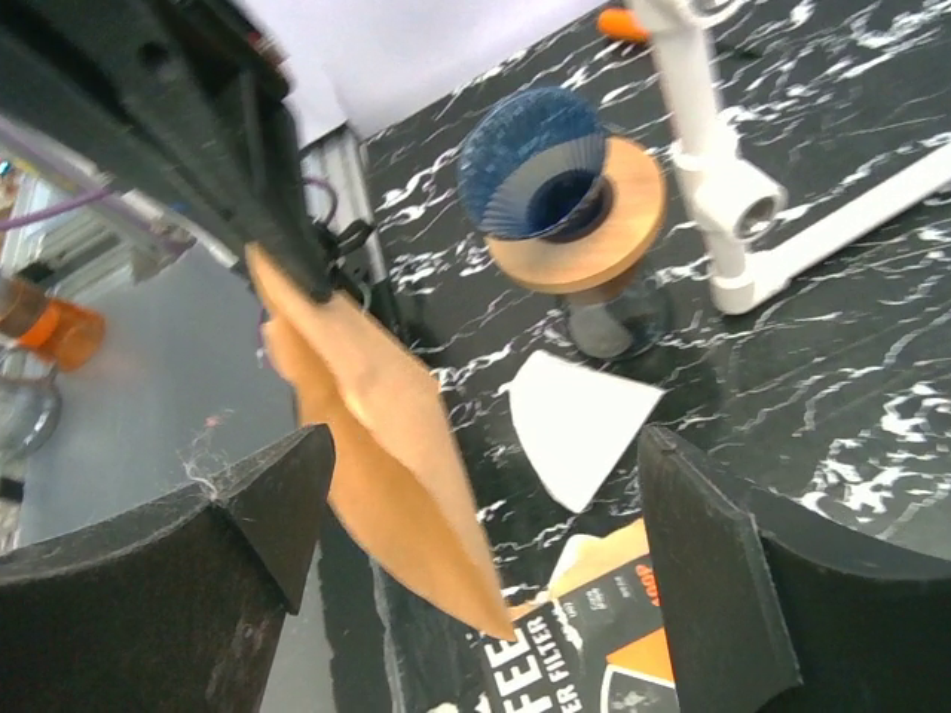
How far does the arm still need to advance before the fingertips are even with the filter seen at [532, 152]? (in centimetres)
Approximately 27 centimetres.
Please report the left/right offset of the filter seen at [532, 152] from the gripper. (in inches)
1 inch right.
